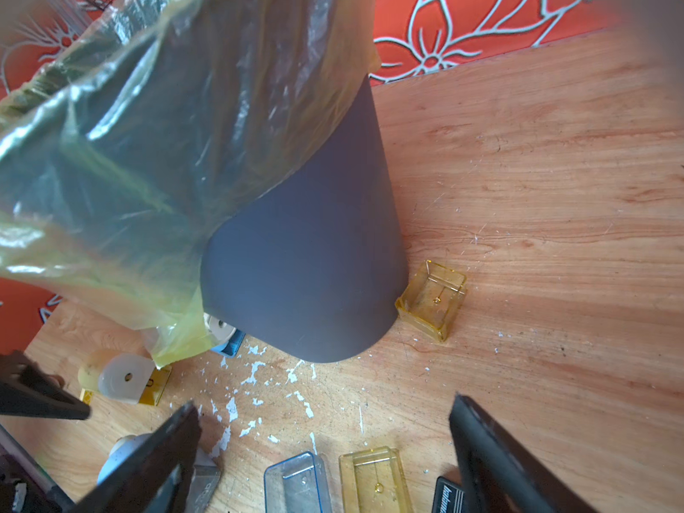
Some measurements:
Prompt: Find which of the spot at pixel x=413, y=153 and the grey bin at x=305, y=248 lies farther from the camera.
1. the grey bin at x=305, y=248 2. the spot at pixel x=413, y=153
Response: 2. the spot at pixel x=413, y=153

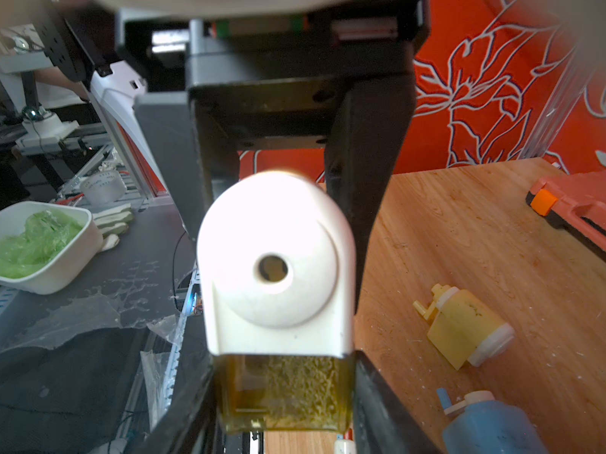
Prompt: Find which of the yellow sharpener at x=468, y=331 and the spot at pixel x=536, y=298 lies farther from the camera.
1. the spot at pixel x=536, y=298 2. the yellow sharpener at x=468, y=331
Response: 1. the spot at pixel x=536, y=298

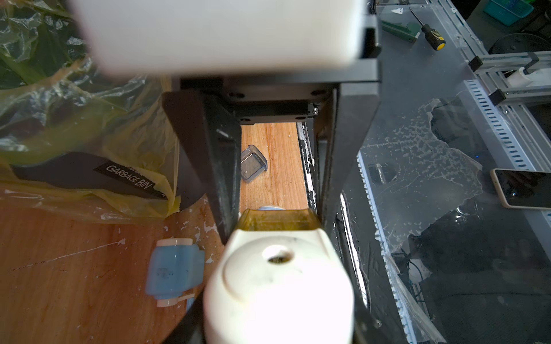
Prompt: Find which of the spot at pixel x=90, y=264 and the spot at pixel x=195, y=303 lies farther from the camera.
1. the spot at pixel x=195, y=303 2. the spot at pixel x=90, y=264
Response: 2. the spot at pixel x=90, y=264

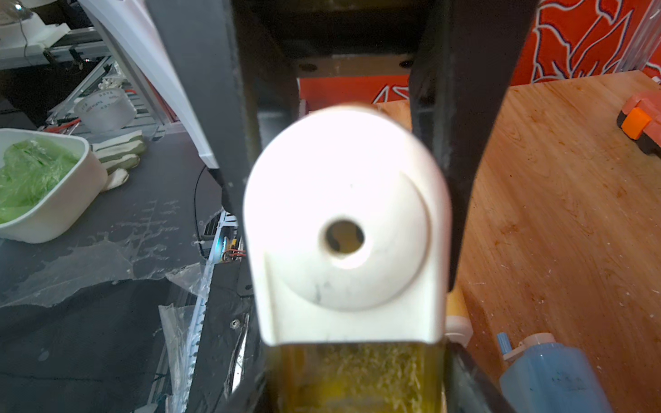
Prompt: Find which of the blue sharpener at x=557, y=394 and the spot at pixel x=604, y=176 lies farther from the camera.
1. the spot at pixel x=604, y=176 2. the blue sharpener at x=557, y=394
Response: 1. the spot at pixel x=604, y=176

